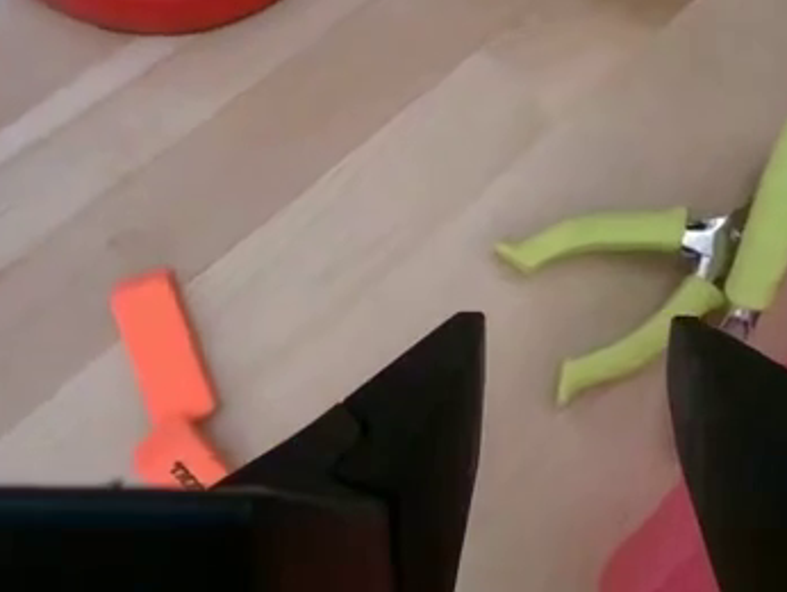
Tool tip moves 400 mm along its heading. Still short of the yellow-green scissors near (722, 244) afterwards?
Nope
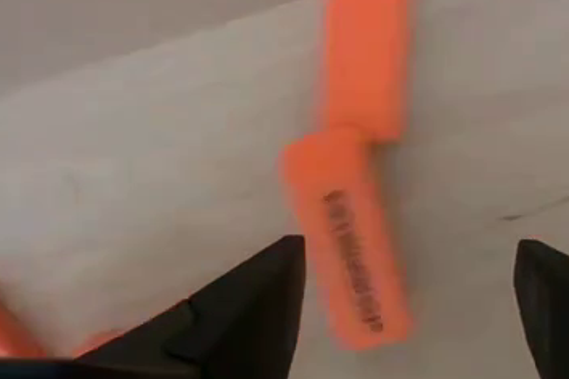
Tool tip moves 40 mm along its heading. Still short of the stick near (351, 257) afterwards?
Nope
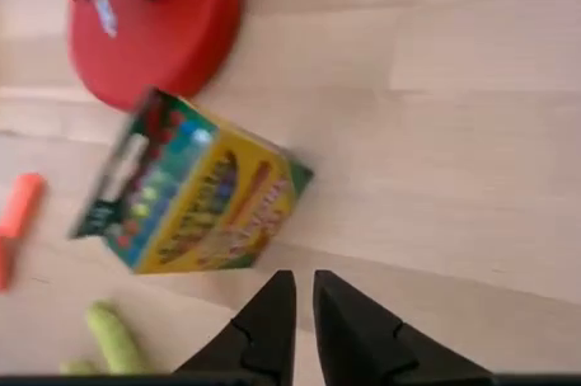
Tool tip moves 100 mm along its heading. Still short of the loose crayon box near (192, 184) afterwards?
Nope
